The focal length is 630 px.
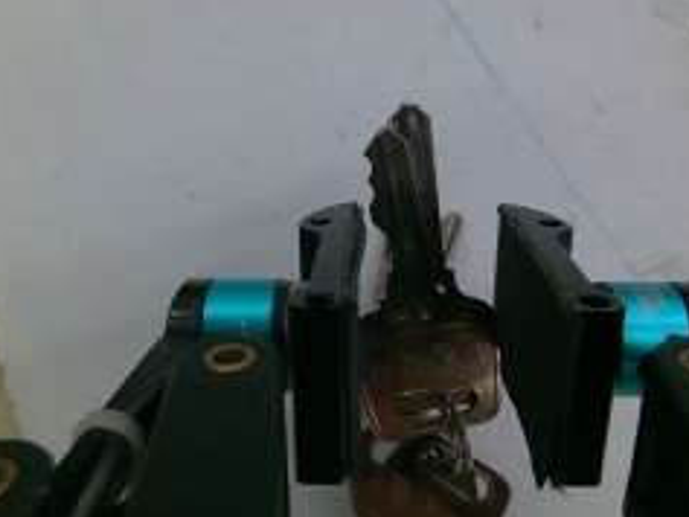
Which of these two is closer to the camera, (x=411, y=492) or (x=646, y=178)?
(x=411, y=492)

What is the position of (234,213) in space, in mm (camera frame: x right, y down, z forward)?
(-26, -11, 152)

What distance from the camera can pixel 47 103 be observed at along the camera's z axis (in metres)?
0.16

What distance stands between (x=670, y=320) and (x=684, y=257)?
0.273 feet

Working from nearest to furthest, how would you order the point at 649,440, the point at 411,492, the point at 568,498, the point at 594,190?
the point at 649,440 < the point at 411,492 < the point at 568,498 < the point at 594,190

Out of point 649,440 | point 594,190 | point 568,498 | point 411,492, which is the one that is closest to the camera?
point 649,440

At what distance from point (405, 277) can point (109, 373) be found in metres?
0.07

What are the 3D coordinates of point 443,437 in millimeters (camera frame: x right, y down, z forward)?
(15, 27, 97)

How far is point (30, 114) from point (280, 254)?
7.4 cm

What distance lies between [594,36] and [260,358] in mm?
146

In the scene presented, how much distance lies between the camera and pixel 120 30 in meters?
0.17

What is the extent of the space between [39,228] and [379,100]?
0.09 m

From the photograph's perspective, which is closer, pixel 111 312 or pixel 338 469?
pixel 338 469

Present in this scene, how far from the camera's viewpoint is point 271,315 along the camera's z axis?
82 millimetres

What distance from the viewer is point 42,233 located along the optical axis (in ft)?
0.49

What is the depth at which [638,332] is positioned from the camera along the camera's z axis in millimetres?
78

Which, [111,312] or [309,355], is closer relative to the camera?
[309,355]

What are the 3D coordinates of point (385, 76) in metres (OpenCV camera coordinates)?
(0.011, -0.048, 0.165)

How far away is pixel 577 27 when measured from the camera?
0.17 m

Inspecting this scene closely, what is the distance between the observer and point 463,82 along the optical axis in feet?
0.54

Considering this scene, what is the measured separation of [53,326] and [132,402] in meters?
0.08

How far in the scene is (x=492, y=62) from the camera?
0.548 feet

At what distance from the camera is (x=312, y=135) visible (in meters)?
0.16
